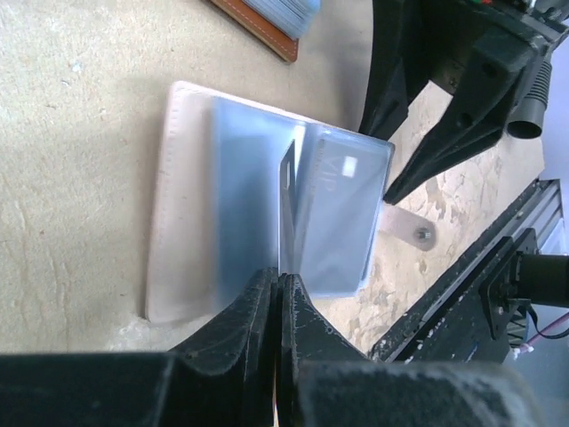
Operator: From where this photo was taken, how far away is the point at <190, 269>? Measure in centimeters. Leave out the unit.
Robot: 18.6
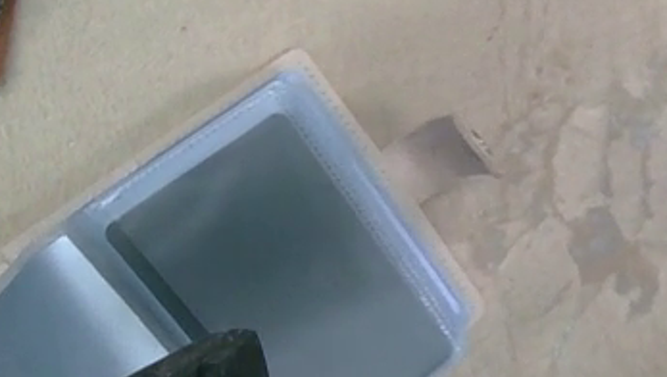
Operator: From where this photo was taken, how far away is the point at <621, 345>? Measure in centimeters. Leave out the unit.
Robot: 29.7
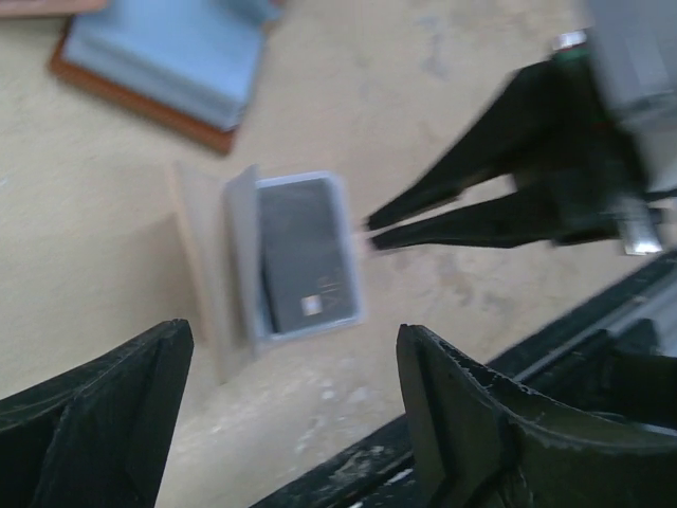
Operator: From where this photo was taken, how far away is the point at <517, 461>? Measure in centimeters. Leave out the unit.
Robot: 6.3
